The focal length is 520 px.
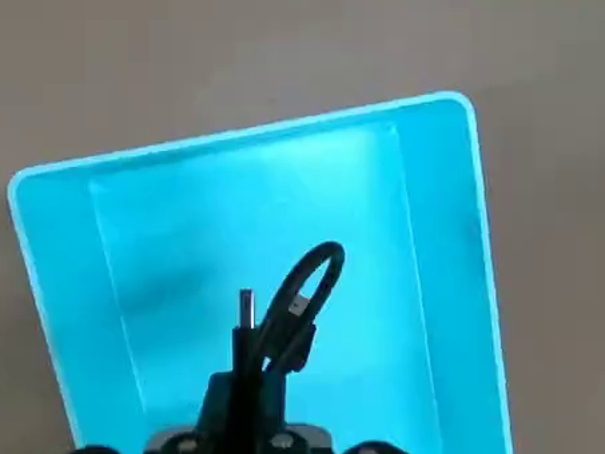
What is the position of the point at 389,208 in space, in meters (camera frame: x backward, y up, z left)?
(-0.375, 0.013, -0.062)

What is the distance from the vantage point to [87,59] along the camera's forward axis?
1.091ft

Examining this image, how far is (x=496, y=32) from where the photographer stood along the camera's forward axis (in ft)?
1.19

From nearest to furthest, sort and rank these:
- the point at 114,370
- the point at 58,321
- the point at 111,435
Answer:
the point at 58,321 → the point at 111,435 → the point at 114,370

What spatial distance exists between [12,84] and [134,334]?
18.9 centimetres

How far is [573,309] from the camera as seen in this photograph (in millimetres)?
407

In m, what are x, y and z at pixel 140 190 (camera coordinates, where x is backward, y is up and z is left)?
(-0.351, 0.025, 0.112)

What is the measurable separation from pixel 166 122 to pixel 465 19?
0.22m

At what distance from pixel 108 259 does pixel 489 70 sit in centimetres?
29.9

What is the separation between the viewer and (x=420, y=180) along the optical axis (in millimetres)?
347

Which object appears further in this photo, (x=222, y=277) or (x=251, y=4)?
(x=222, y=277)

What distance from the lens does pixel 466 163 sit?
0.933 feet

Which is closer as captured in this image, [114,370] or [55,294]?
[55,294]

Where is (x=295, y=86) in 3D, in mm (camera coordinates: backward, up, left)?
(-352, 97, 5)

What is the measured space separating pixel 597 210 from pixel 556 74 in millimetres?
107

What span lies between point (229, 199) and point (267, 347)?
20.8 cm

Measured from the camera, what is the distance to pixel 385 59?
35.6 cm

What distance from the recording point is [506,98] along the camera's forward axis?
1.220 feet

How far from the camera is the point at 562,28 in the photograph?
368mm

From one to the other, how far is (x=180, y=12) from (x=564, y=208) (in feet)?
1.01

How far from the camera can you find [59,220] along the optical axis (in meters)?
0.29

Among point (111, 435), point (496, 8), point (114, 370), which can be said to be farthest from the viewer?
point (496, 8)

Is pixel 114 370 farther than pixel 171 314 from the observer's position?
No
